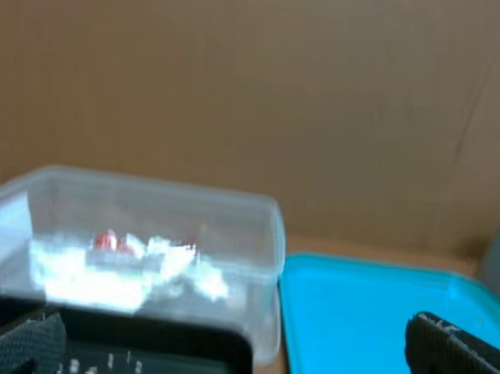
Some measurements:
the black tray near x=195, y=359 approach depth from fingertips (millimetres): 169
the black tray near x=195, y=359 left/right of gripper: left
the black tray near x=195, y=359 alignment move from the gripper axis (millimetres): 40 to the left and 215 down
